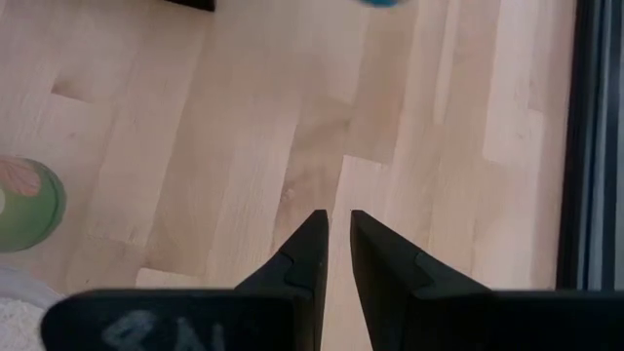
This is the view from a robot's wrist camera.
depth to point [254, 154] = 10 inches
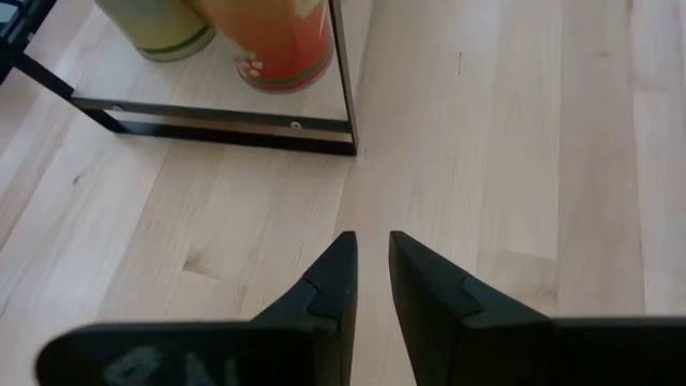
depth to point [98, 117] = 10 inches
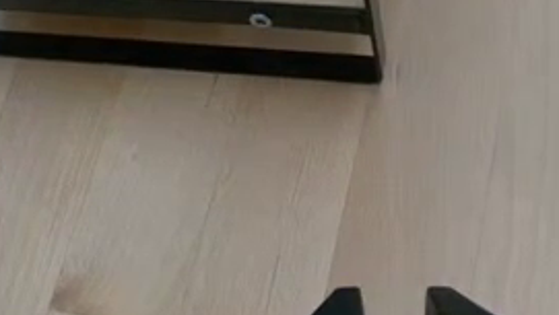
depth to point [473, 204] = 9 inches
